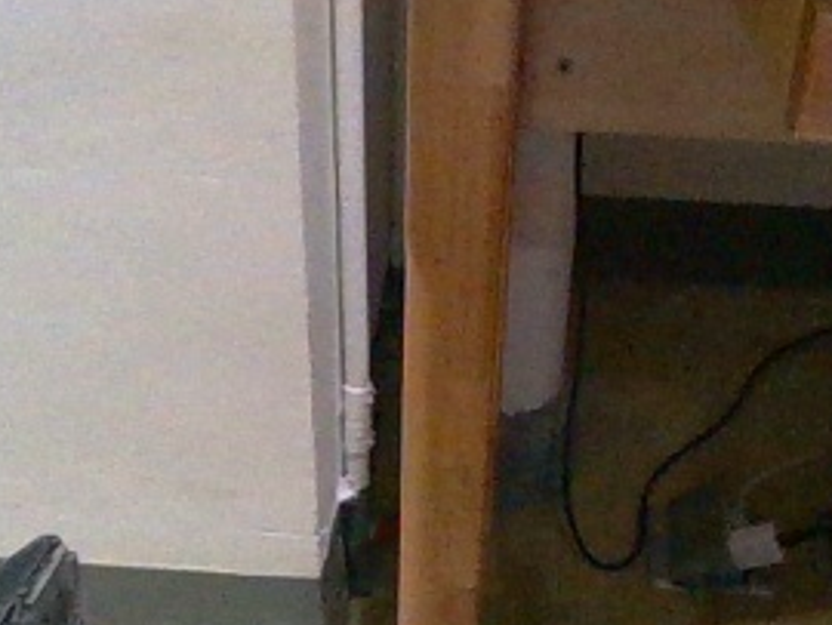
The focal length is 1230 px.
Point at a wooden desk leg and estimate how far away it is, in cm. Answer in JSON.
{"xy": [463, 100], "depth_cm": 44.0}
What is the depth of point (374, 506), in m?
1.093
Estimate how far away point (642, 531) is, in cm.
118.9
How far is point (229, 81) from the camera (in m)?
0.755
